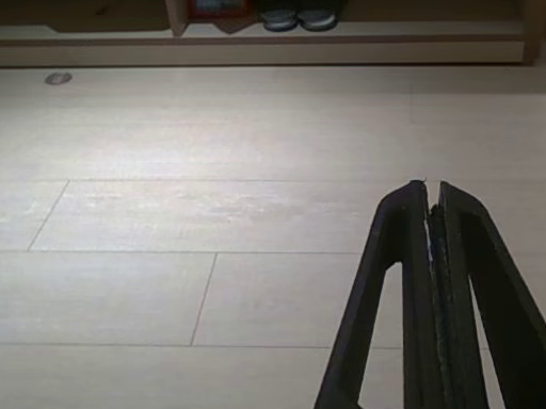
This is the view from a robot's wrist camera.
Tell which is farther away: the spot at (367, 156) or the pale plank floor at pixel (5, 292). The spot at (367, 156)
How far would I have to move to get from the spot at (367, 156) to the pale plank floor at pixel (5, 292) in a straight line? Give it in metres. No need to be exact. About 0.7 metres
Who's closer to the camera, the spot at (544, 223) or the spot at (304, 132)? The spot at (544, 223)
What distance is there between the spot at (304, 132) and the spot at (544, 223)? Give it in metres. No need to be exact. About 0.5 metres
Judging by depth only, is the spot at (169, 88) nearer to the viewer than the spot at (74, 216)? Nope
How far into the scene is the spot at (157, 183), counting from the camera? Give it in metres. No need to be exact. About 1.3 metres
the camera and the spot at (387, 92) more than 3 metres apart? Nope
